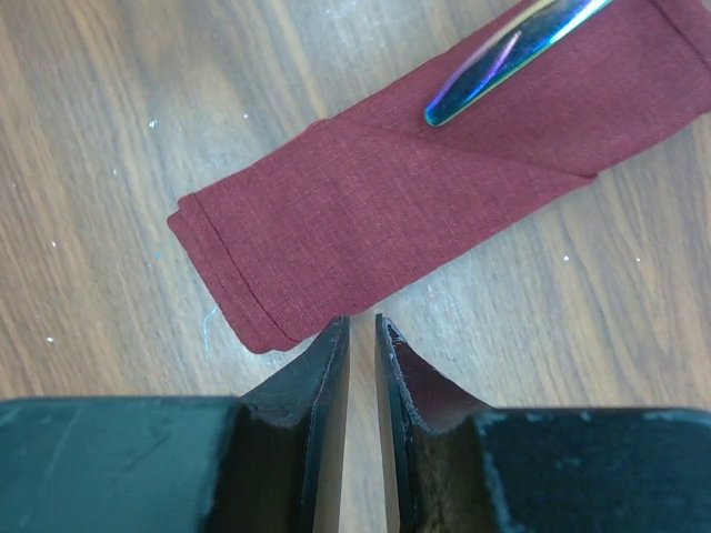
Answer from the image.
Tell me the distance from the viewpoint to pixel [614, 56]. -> 7.8 inches
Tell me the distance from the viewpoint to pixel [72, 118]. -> 8.5 inches
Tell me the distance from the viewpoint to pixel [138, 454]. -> 1.2 inches
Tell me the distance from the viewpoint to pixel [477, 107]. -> 7.9 inches
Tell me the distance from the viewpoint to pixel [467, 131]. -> 7.9 inches
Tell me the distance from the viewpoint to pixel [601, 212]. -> 8.7 inches
